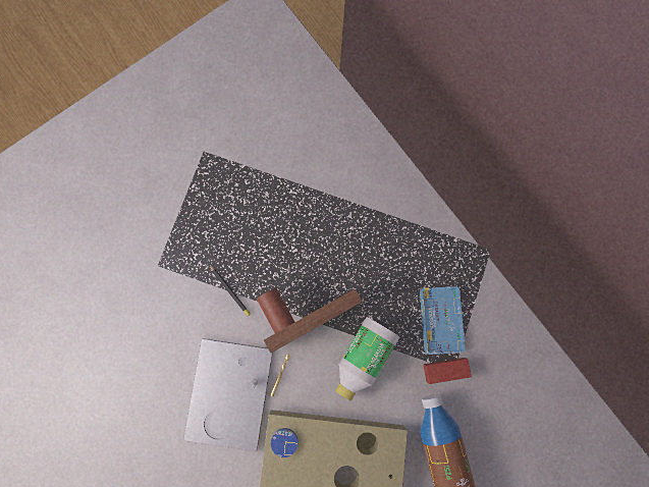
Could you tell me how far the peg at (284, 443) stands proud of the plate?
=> 0.9cm
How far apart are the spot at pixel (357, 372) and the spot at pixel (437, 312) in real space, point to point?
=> 17.6cm
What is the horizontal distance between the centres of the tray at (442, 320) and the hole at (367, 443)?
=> 22.8cm
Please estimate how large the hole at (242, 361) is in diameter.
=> 1.4cm
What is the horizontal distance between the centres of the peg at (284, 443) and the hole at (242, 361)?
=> 13.8cm
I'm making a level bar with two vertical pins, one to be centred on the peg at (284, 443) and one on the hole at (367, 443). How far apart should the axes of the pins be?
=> 12.7cm
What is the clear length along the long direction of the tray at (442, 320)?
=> 10.2cm
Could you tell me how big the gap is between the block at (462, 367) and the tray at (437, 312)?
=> 0.9cm
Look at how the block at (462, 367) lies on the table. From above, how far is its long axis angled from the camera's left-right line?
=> 9°
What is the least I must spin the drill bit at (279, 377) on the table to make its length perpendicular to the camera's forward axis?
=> 68°
